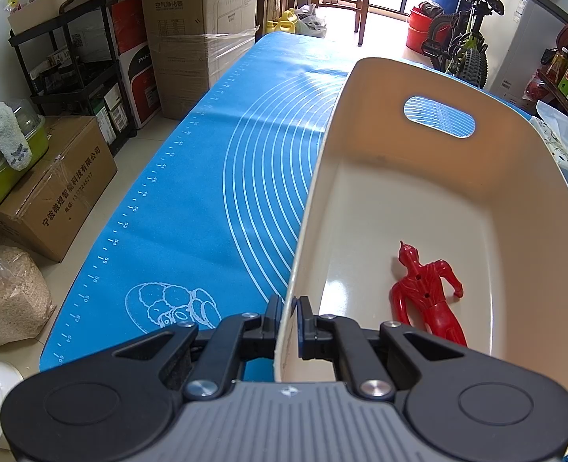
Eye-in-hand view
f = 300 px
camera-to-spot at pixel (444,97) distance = 25 centimetres.
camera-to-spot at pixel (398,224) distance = 28 centimetres.
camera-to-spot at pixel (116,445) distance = 4 centimetres.
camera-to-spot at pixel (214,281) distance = 24 centimetres.
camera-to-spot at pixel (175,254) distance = 25 centimetres.
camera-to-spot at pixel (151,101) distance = 104 centimetres.
